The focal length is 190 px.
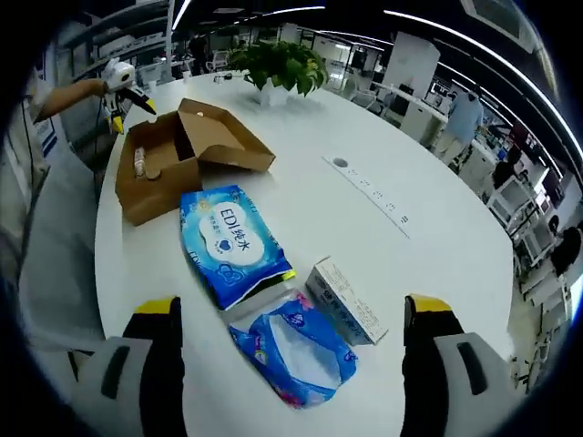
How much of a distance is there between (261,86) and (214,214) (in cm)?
51.2

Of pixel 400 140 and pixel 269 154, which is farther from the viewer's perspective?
pixel 400 140

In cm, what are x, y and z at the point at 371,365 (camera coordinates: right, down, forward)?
(10.7, 20.6, 18.6)

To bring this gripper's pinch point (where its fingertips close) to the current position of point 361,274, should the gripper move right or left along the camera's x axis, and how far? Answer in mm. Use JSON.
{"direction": "right", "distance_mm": 97}

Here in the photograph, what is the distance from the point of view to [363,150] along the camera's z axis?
21.66 inches

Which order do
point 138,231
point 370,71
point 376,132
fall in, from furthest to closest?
point 370,71, point 376,132, point 138,231

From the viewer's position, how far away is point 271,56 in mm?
497

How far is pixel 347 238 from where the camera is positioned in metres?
0.325

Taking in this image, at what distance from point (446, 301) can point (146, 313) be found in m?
0.437

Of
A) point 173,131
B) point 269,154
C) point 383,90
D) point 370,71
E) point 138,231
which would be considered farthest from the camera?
point 370,71

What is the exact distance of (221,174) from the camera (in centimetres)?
38.3

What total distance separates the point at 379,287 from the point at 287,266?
0.517 feet

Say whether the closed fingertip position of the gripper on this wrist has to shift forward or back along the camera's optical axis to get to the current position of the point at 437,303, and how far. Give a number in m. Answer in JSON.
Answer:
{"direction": "back", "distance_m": 0.053}

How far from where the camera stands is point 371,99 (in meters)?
2.362

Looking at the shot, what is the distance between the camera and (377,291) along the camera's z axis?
10.37 inches

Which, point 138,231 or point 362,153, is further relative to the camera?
point 362,153

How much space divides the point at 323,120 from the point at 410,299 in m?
0.705

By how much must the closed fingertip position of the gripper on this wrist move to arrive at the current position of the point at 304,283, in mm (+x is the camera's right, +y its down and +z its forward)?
(6, 42, 134)

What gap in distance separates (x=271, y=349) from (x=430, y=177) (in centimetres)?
69.5

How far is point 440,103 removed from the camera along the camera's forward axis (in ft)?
10.366

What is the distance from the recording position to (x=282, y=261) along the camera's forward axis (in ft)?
0.774

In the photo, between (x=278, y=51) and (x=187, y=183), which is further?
(x=278, y=51)

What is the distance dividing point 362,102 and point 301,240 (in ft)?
9.426

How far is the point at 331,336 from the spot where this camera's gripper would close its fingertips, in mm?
87

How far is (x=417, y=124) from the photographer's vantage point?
224.5 cm

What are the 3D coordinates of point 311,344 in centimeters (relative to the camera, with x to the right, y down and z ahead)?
(1.8, 12.6, 15.6)

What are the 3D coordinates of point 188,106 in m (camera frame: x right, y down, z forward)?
(-0.293, -0.304, 0.418)
